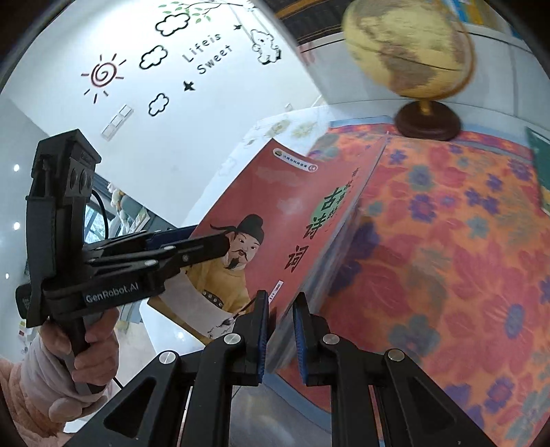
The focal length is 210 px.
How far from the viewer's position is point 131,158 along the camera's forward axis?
98.3 cm

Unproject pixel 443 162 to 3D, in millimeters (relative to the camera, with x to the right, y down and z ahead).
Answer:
(235, -115, 214)

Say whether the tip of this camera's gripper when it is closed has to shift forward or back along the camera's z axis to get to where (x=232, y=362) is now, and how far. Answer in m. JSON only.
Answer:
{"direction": "back", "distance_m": 0.059}

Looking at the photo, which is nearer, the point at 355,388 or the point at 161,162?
the point at 355,388

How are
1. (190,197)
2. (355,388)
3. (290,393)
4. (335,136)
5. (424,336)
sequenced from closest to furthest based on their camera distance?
(355,388) → (424,336) → (290,393) → (335,136) → (190,197)

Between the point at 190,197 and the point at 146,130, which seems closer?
the point at 146,130

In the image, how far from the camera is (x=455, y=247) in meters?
0.173

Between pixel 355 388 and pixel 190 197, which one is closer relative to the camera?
pixel 355 388

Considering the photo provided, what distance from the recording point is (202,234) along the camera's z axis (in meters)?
0.187

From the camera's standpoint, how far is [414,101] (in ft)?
0.922

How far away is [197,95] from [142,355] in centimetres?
231.7

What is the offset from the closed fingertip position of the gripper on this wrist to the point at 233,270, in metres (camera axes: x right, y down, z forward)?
(-0.039, -0.013, 0.052)

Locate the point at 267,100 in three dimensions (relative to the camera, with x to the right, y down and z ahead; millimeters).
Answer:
(-78, -1237, 1531)

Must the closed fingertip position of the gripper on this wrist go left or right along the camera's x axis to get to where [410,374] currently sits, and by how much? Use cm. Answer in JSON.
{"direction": "right", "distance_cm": 4.5}

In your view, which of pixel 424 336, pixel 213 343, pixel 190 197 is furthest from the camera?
pixel 190 197

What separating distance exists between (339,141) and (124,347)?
9.528ft

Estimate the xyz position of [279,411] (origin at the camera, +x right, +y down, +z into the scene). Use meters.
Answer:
(0.003, 0.204, 0.198)

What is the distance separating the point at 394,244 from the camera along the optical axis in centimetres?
22.0

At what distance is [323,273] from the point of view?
0.216 m

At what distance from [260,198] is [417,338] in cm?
21.3

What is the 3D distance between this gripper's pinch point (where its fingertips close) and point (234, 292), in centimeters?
5.8

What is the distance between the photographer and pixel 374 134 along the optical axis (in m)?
0.308

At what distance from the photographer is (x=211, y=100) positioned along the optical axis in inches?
47.58

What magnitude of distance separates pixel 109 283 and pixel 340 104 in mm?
585

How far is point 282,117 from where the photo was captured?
1.913 feet

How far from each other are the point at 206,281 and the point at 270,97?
6.199 feet

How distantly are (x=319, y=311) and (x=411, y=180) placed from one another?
21.3cm
